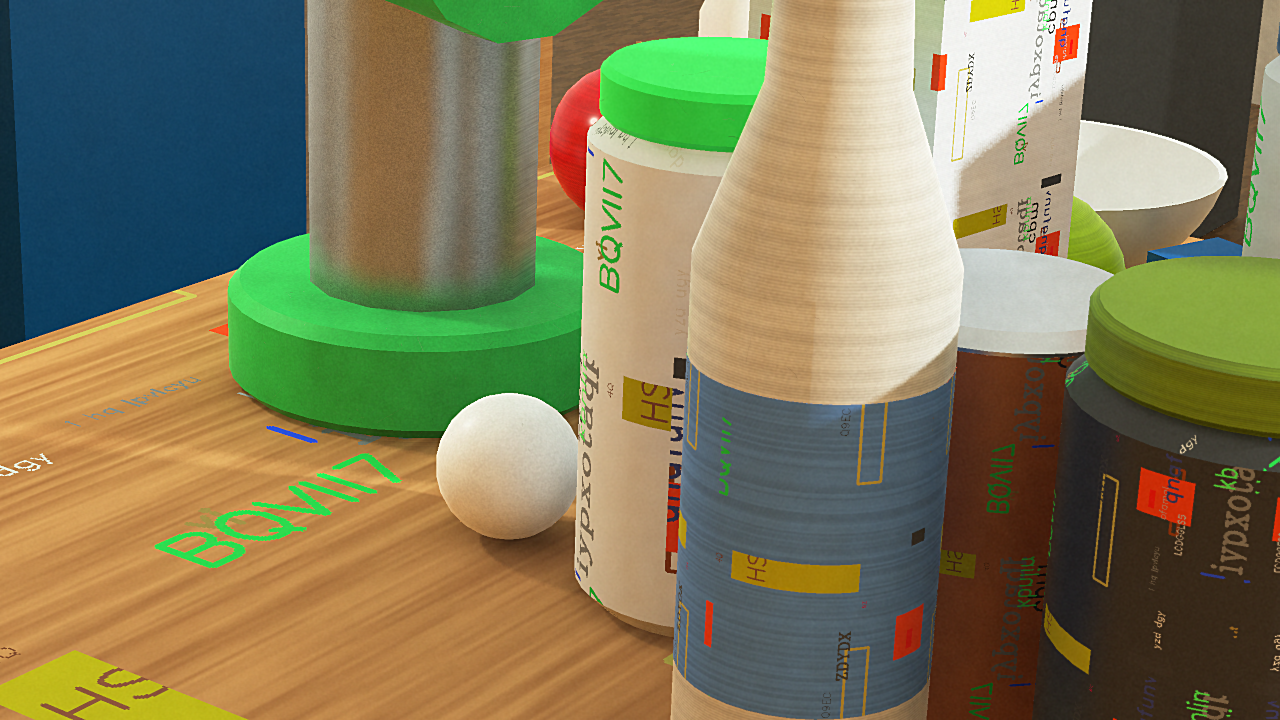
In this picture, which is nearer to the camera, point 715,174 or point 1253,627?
point 1253,627

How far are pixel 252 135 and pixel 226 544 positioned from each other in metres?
1.86

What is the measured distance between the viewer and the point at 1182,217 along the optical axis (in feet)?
3.15

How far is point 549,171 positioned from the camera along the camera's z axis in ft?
3.69

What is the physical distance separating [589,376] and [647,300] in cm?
3.6

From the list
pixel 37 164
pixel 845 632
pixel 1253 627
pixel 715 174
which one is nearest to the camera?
pixel 1253 627

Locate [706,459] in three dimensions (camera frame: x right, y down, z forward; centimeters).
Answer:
(1.5, 2.2, 56.1)

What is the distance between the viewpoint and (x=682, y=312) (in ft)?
2.15

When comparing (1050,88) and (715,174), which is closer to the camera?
(715,174)

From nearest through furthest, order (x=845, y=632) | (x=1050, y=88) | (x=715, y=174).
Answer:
(x=845, y=632) → (x=715, y=174) → (x=1050, y=88)

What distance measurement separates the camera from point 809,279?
53.5 cm

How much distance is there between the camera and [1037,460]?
24.10 inches

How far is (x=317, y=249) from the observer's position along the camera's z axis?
85.0cm

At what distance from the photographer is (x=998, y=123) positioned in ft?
2.40

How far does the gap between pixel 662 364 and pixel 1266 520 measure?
19.4 centimetres

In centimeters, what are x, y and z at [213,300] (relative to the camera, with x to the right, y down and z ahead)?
(-15.8, -2.2, 94.5)

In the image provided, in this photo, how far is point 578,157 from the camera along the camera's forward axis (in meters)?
1.02

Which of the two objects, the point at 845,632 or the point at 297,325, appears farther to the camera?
the point at 297,325

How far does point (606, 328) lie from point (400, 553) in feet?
0.36

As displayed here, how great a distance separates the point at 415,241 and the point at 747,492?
29.6 centimetres

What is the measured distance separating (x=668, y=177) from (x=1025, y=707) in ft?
0.53

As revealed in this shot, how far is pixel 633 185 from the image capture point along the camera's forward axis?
653mm

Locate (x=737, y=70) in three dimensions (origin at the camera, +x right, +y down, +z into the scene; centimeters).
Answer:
(2.5, -7.5, 66.5)
